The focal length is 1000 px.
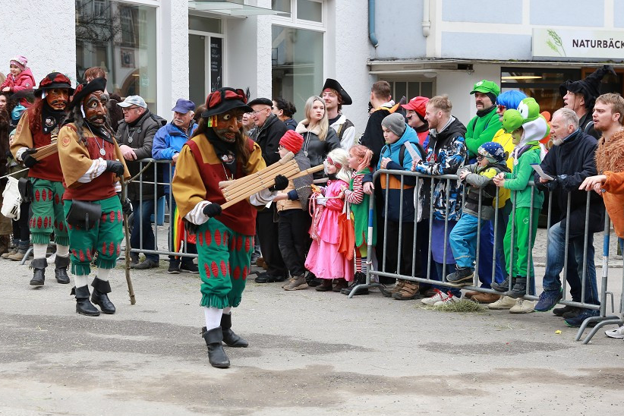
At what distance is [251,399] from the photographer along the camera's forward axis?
5.97 metres

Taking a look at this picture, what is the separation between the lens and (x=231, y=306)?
23.8ft

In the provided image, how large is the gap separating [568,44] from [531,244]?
13117 millimetres

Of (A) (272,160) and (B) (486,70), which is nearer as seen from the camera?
(A) (272,160)

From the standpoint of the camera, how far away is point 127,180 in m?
9.22

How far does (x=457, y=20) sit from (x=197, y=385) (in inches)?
598

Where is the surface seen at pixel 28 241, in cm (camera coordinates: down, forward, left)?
(41, 1192, 341)

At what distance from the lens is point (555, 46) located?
67.8 feet

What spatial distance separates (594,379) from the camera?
666 cm

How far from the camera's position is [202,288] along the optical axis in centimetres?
710

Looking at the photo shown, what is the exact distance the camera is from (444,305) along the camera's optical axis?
936 cm

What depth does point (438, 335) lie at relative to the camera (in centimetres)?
813

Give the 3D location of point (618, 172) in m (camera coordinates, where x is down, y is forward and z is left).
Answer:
(-0.27, 7.63, -2.31)

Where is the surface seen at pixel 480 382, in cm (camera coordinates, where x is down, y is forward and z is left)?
(113, 651, -109)

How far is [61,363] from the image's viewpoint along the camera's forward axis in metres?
6.78

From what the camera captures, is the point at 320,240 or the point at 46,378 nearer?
the point at 46,378

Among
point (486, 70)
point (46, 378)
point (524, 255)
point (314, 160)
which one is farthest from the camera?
point (486, 70)

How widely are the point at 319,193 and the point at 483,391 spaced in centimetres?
447

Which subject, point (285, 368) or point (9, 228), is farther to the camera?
point (9, 228)

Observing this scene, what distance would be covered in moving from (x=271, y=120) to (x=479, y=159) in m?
2.71

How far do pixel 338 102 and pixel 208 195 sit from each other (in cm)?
409

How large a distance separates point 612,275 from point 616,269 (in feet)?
1.53

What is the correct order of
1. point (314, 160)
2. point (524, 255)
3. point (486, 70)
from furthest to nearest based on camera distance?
point (486, 70) > point (314, 160) > point (524, 255)
